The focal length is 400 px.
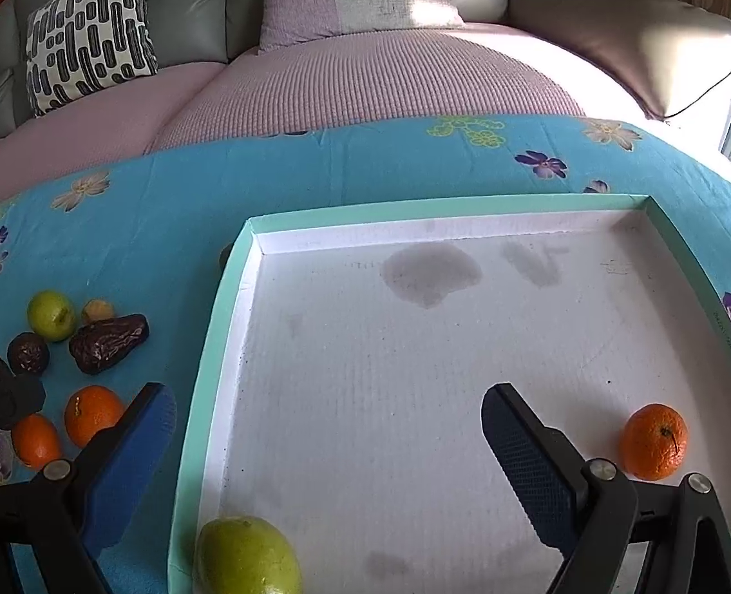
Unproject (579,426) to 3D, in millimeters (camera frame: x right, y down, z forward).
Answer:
(106, 63, 166)

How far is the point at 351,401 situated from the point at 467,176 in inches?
8.13

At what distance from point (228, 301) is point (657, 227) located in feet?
0.946

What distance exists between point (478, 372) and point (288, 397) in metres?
0.096

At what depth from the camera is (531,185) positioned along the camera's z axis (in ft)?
0.949

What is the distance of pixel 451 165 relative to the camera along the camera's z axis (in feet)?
1.031

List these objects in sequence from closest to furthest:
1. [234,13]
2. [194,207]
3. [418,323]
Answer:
[418,323] → [194,207] → [234,13]

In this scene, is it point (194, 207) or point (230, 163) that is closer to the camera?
point (194, 207)

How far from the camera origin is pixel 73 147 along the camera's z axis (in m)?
0.480

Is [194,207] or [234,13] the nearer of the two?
[194,207]

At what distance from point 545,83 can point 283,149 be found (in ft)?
1.189

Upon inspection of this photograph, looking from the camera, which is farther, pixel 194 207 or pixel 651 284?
pixel 194 207

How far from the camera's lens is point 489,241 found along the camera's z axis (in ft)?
0.816

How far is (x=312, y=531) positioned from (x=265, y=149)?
33.2cm

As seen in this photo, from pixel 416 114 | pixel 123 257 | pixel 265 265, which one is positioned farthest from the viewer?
pixel 416 114

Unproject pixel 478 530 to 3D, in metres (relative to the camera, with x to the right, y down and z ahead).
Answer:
(0.050, 0.099, 0.143)

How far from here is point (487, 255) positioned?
0.241 metres

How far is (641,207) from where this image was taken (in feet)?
0.763

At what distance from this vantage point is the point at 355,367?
199 mm

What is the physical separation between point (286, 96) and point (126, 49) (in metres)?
0.547

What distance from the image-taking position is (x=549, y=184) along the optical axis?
0.948 ft

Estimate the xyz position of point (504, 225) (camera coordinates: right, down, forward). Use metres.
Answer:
(0.092, -0.046, 0.246)

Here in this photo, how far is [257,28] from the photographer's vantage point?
0.747 metres
